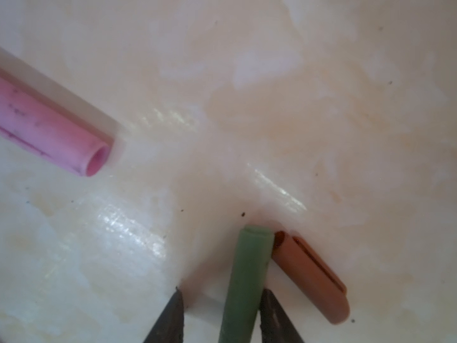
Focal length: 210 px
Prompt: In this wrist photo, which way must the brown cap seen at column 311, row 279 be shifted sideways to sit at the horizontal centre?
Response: Left.

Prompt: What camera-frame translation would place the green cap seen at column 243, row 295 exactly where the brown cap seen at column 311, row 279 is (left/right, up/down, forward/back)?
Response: Right 3 centimeters, then up 1 centimeter, then forward 0 centimeters.

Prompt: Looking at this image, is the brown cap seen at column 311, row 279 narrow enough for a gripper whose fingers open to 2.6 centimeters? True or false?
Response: True.

